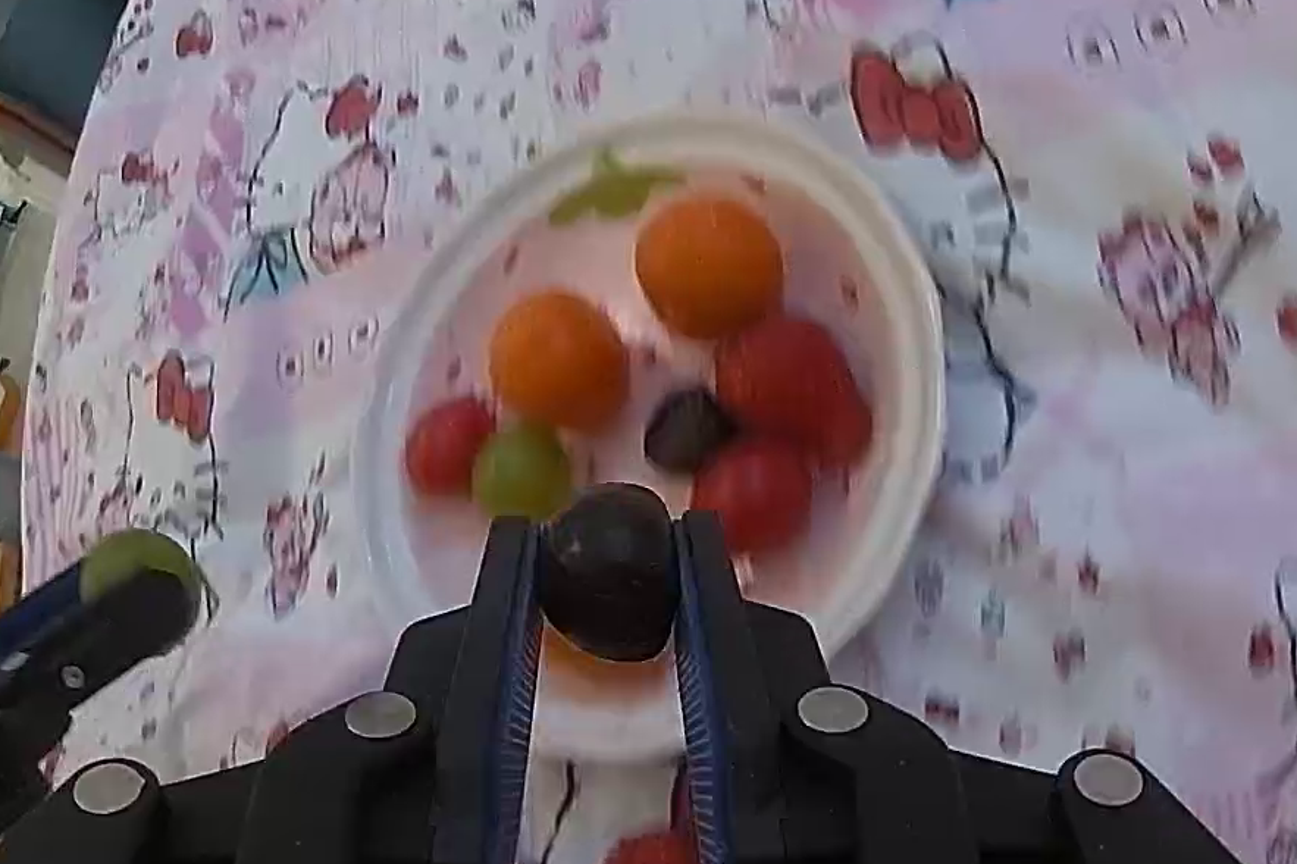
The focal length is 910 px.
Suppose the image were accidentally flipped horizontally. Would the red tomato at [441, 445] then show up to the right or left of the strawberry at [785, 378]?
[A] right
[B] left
A
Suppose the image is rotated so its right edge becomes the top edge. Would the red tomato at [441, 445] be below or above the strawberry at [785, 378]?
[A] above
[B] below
B
